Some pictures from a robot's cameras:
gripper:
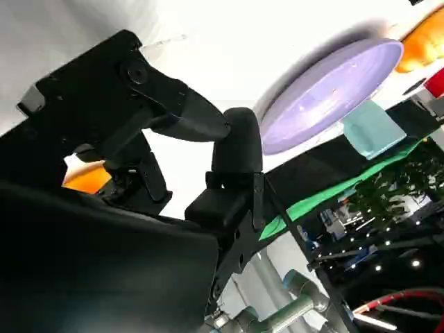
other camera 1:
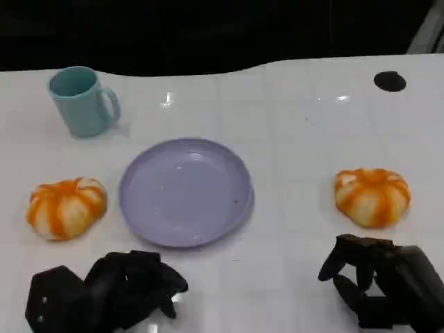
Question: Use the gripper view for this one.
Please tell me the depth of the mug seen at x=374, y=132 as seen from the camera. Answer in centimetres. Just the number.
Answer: 47.3

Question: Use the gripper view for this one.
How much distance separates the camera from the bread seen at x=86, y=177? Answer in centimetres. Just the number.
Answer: 22.4

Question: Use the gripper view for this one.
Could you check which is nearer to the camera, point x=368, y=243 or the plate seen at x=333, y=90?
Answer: plate seen at x=333, y=90

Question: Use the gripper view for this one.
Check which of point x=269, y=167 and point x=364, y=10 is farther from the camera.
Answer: point x=269, y=167

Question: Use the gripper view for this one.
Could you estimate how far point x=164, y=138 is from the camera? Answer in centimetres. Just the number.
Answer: 24.3

